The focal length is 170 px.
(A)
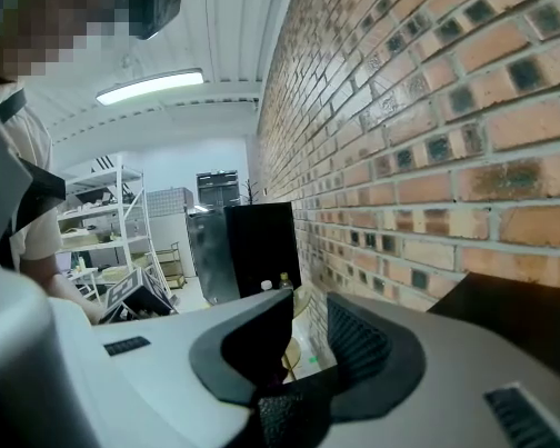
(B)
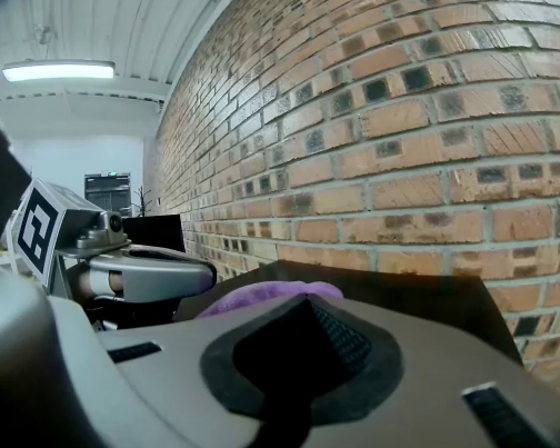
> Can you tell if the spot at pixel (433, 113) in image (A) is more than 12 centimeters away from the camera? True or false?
True
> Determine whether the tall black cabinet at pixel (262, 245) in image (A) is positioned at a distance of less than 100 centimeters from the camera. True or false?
True
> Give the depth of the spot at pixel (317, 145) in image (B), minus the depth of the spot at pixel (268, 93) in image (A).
-105.7 centimeters
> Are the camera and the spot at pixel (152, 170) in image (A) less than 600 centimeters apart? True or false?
True
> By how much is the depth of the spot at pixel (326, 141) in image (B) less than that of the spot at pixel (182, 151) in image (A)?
293.8 centimeters
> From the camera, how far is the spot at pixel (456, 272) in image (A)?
Around 18.3 centimeters
